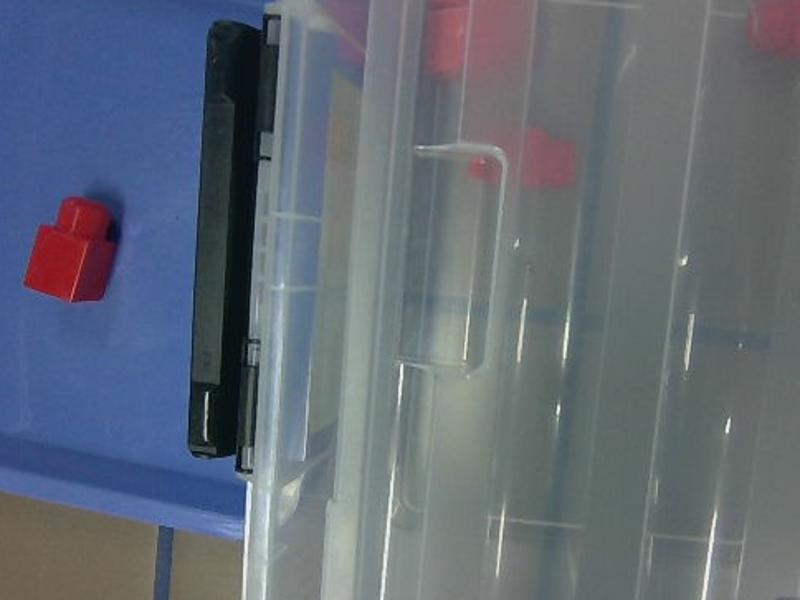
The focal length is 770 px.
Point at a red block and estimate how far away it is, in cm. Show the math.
Location: (70, 263)
Edges: (61, 297), (88, 200)
Span in the image = sqrt((88 - 61)^2 + (297 - 200)^2) = 101 px
Real span ≈ 5.8 cm
Distance from the camera = focal length * real span / span in the image = 770 * 5.8 / 101 = 44.2 cm
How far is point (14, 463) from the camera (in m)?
0.47
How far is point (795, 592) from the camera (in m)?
0.28
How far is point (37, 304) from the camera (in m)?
0.47
